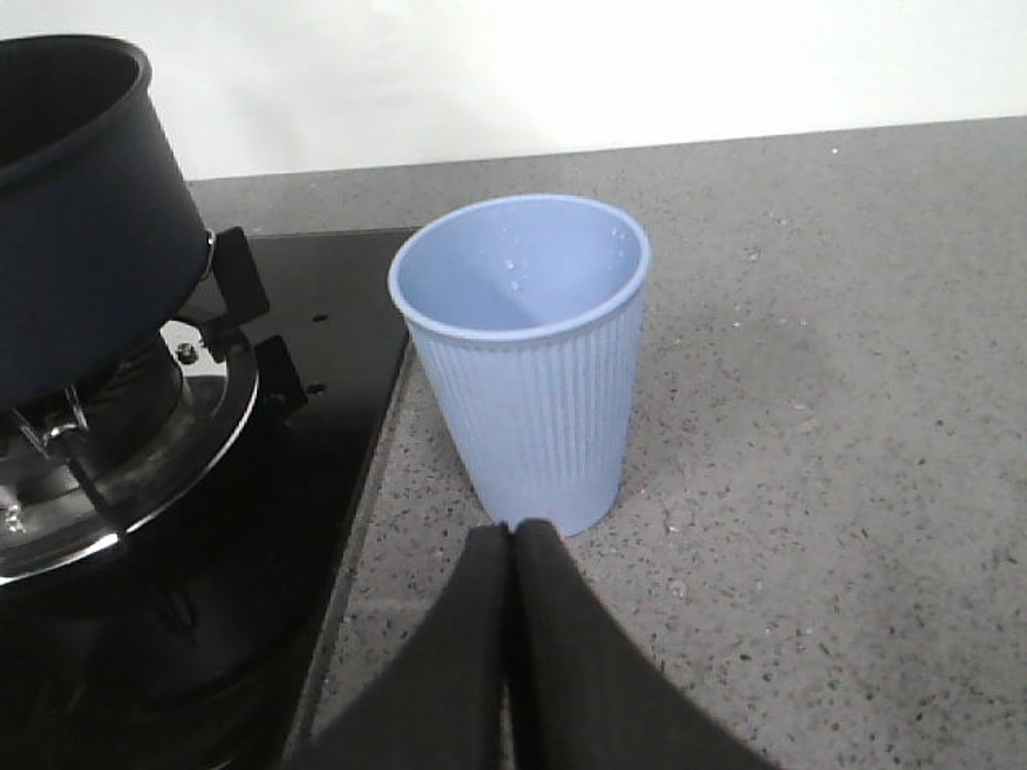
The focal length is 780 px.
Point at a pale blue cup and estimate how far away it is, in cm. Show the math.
Pixel: (515, 289)
Edge pixels: (488, 513), (528, 197)
Size in the image = √((528 - 488)² + (513 - 197)²) = 319 px
Real size ≈ 11.8 cm
Depth = focal length × real size / size in the image = 780 × 11.8 / 319 = 28.9 cm
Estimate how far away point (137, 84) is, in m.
0.29
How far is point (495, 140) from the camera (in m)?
0.56
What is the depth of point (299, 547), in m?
0.30
